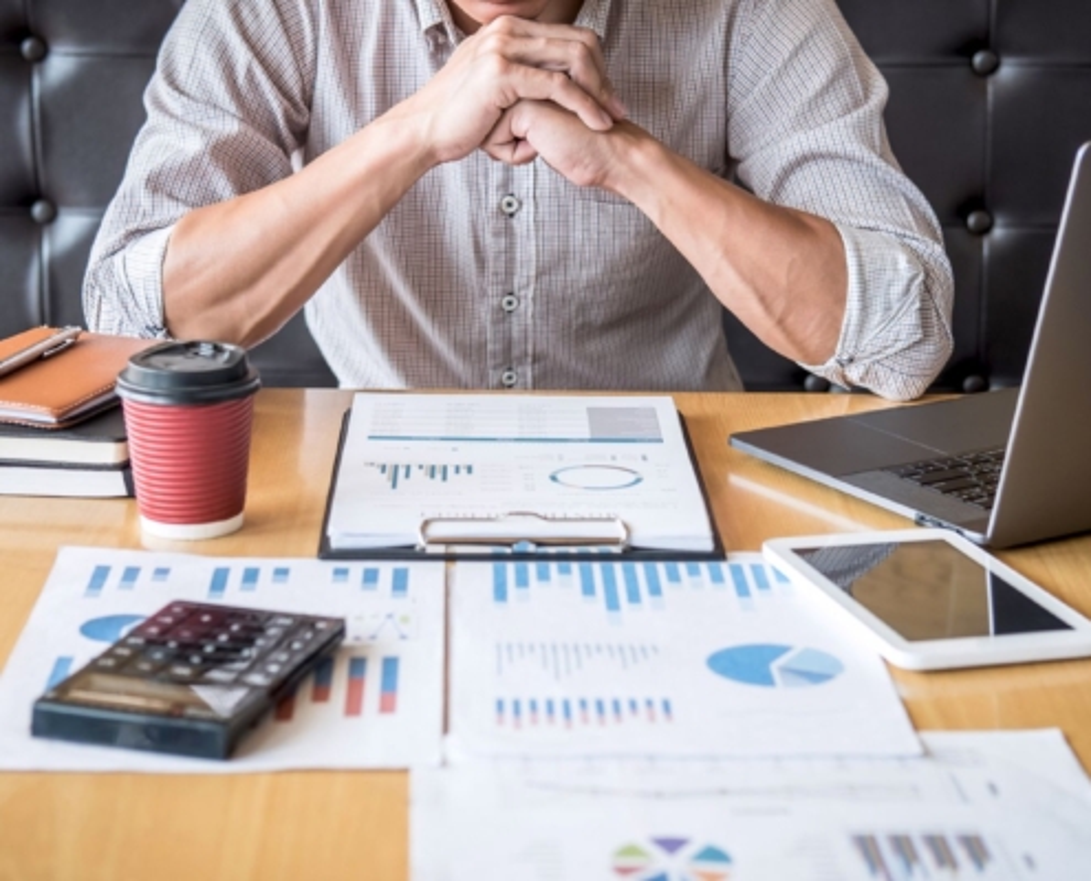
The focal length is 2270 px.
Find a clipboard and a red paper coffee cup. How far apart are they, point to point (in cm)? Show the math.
Clipboard: pixel (521, 542), depth: about 122.6 cm
Red paper coffee cup: pixel (190, 437), depth: about 122.0 cm
Difference across the image: about 18.6 cm
Depth difference = 122.6 - 122.0 = 0.6 cm
Total distance = sqrt(difference across the image^2 + depth difference^2) = sqrt(18.6^2 + 0.6^2) = 18.6 cm
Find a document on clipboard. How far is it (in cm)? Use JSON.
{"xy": [514, 476], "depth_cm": 131.2}
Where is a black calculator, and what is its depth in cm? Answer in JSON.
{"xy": [188, 679], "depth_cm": 102.5}
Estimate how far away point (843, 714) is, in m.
1.054
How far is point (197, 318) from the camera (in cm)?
160.4
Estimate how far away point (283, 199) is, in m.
1.578
